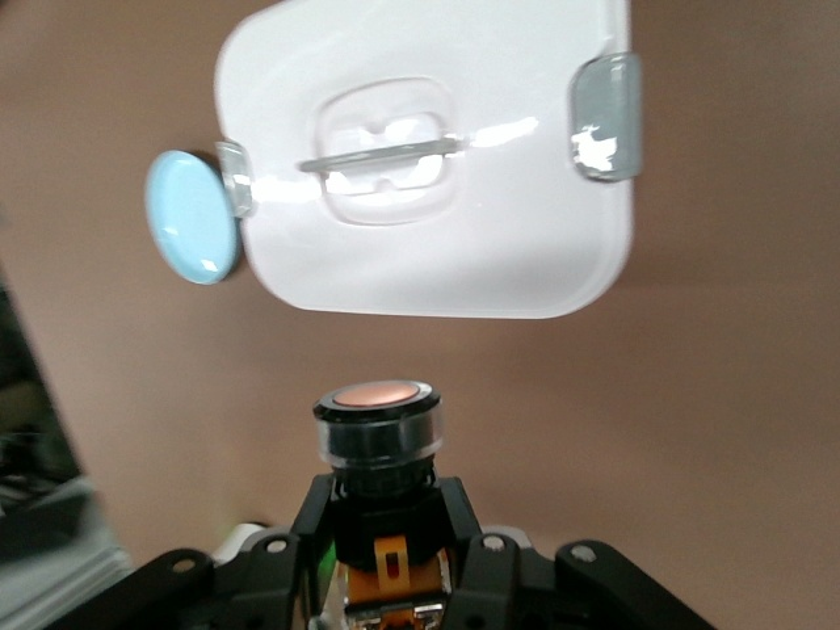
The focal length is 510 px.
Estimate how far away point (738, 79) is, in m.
0.369
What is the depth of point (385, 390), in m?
0.154
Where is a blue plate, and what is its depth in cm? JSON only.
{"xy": [188, 204], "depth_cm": 72.1}
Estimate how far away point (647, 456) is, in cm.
48.8
